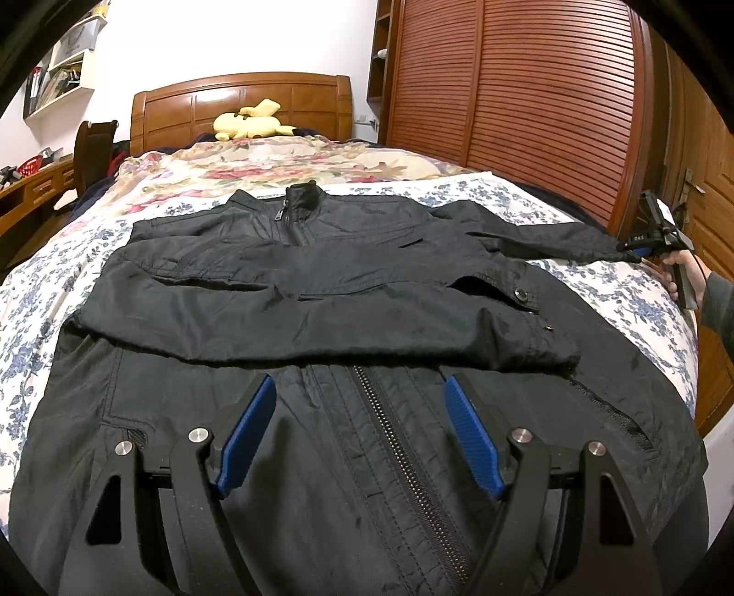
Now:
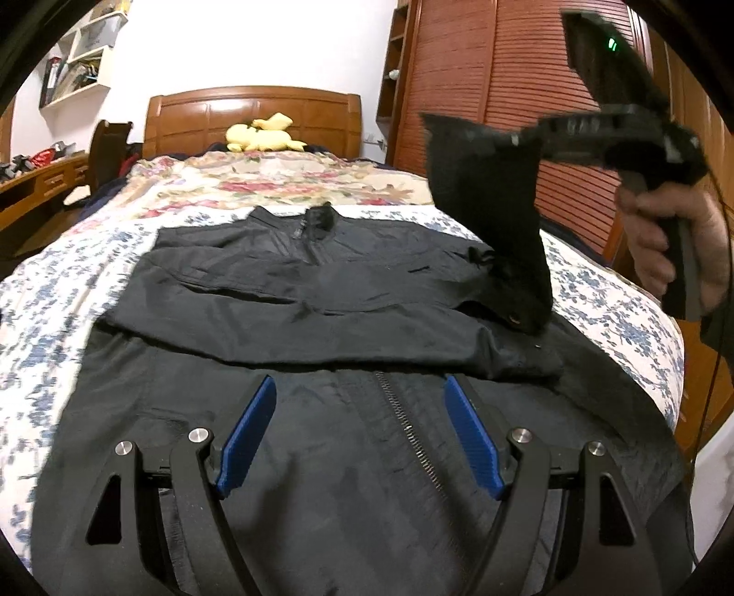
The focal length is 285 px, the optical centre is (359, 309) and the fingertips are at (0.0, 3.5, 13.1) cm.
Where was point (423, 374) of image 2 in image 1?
[412, 368]
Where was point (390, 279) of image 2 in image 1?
[377, 257]
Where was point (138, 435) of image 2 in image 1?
[98, 444]
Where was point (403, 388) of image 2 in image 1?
[386, 385]
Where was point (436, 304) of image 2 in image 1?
[428, 282]
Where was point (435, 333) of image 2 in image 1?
[427, 317]
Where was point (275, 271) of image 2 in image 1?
[249, 255]
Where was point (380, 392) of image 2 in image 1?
[358, 392]
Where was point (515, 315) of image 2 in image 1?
[520, 291]
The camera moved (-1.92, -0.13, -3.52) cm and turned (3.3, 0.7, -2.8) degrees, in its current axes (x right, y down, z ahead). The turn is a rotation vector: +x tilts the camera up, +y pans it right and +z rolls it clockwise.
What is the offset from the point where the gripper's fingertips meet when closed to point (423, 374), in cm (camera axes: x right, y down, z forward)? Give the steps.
In image 1: (412, 368)
Lens distortion: too large to triangulate
Depth ≈ 20.4 cm
Right of the camera ≈ 4.7 cm
Down from the camera ≈ 4.9 cm
Offset = (right, down, depth) − fingertips = (4.7, 4.9, 20.4) − (0.0, 3.5, 13.1) = (4.7, 1.4, 7.3) cm
Between the fingers? no
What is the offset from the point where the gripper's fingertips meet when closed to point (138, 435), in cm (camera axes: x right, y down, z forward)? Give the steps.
In image 1: (98, 444)
Lens distortion: too large to triangulate
Depth ≈ 12.0 cm
Right of the camera ≈ -13.4 cm
Down from the camera ≈ 7.7 cm
Offset = (right, down, depth) − fingertips = (-13.4, 7.7, 12.0) − (0.0, 3.5, 13.1) = (-13.4, 4.2, -1.1) cm
Between the fingers? no
